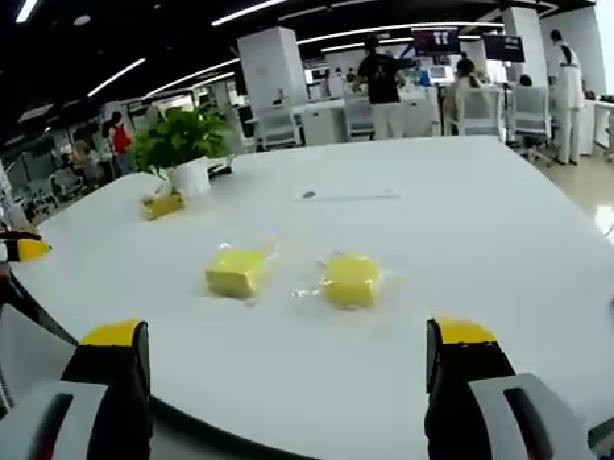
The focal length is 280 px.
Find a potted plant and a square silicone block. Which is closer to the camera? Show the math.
Potted plant: pixel (174, 148), depth: about 82.3 cm
Square silicone block: pixel (351, 285), depth: about 34.6 cm
Compare the depths: 34.6 < 82.3
Closer: square silicone block
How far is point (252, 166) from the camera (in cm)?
117.5
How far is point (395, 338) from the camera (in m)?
0.286
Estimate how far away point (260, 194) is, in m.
0.844
